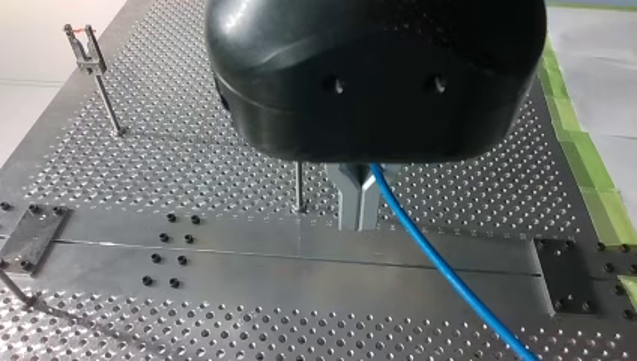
| viewer distance to the point at (181, 33) | 875 mm |
| camera range to the point at (409, 212) | 593 mm |
| farther from camera (the point at (74, 152) vs the point at (337, 297)) | the point at (74, 152) |
| the point at (179, 26) observed depth | 892 mm |
